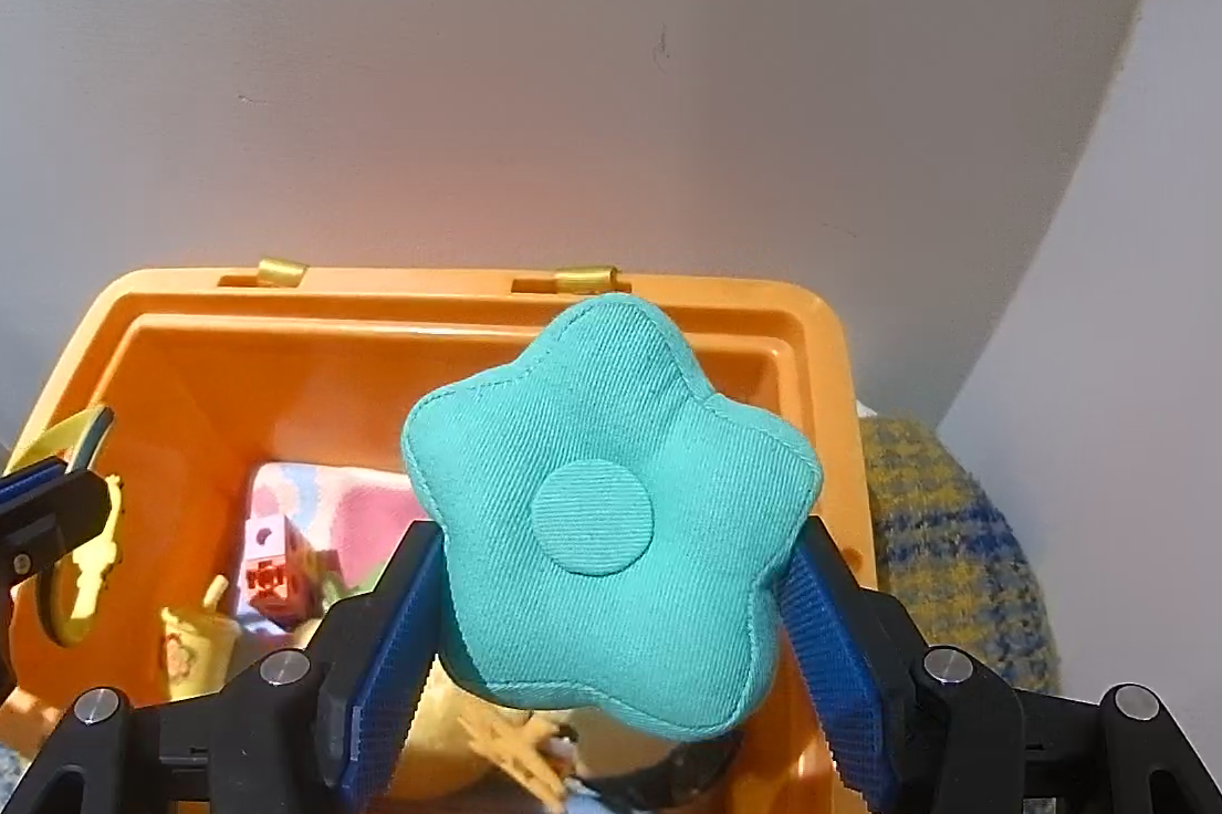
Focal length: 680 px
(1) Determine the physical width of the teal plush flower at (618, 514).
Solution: approx. 6.7 cm
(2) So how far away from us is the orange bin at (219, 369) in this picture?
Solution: approx. 26.4 cm
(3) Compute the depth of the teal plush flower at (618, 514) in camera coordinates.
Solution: approx. 10.9 cm
